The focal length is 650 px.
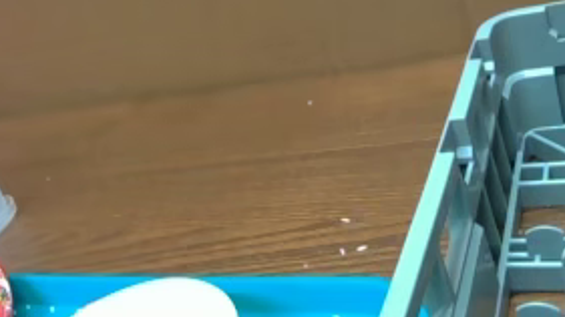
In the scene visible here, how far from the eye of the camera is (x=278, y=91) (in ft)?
2.235

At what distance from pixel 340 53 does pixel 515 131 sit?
28.9cm

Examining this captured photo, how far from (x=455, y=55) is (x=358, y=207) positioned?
24.2 centimetres

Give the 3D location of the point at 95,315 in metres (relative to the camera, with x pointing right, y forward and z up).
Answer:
(-0.096, 0.362, -0.082)

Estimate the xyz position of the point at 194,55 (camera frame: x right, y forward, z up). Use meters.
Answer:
(-0.096, 0.744, 0.117)

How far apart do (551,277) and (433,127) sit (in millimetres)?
211

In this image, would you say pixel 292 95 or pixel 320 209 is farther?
pixel 292 95

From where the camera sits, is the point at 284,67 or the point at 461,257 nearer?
the point at 461,257

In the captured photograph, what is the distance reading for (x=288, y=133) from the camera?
59.0cm

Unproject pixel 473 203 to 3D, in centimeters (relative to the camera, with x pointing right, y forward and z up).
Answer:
(8.9, 29.5, -2.1)

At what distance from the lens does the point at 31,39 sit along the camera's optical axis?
2.726ft

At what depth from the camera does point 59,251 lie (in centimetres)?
54.6

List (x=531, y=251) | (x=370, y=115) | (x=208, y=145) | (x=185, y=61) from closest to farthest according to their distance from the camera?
(x=531, y=251), (x=370, y=115), (x=208, y=145), (x=185, y=61)

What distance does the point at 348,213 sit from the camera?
1.481 feet

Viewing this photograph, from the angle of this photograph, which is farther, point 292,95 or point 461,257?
point 292,95

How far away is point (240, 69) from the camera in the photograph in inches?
28.70

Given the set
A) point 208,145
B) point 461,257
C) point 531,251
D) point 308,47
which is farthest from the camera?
point 308,47

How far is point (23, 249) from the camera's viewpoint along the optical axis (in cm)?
57.1

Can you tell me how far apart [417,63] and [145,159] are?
0.910 ft

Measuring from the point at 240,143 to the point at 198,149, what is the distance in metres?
0.044

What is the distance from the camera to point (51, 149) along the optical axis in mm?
753

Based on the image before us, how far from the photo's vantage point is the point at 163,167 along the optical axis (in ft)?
2.017

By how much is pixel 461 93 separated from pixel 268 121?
1.047 ft
